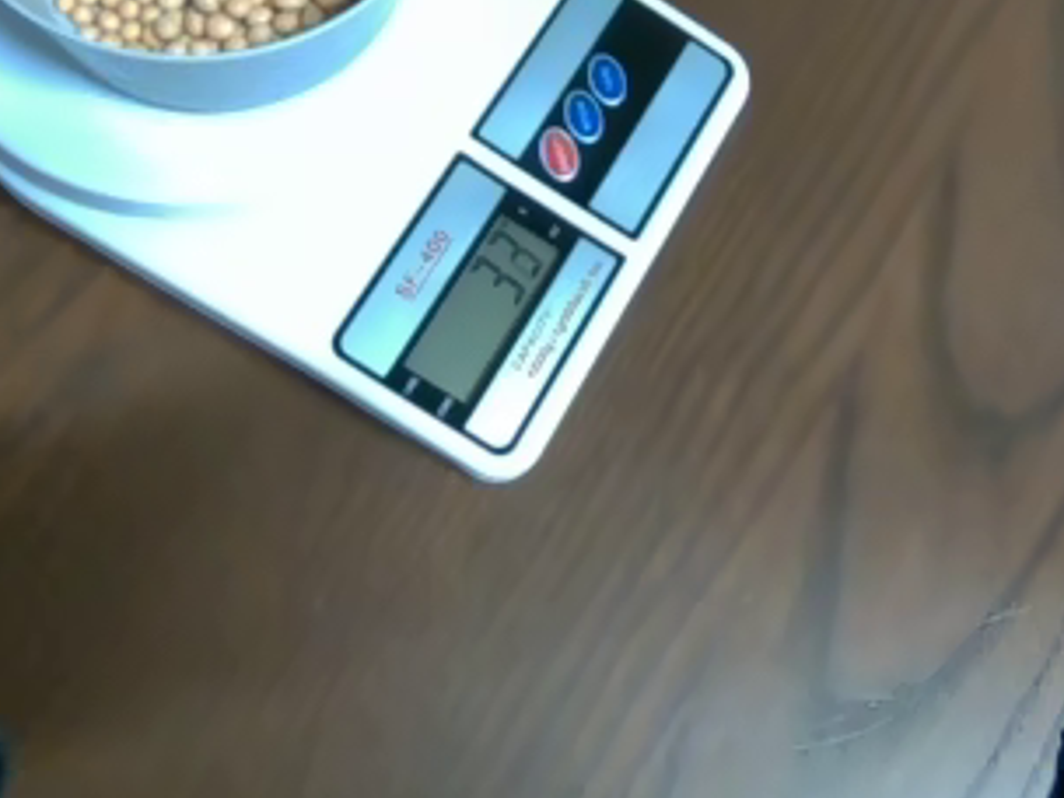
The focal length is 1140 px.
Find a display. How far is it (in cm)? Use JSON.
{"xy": [495, 295], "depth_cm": 31.1}
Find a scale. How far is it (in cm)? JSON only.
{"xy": [407, 218], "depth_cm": 31.1}
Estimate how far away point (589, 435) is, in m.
0.320
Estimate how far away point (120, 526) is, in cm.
29.8
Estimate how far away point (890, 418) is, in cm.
33.2
